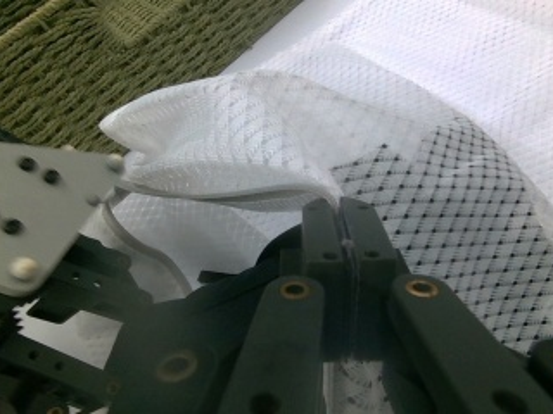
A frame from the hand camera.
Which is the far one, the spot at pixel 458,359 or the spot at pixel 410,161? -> The spot at pixel 410,161
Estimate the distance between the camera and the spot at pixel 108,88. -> 31.0 cm
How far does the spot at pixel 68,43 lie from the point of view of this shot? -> 27.8 cm
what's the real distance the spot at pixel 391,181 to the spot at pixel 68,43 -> 25.4 cm
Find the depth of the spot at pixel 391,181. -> 16.2 cm
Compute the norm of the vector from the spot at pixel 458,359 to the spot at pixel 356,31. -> 32.5 cm
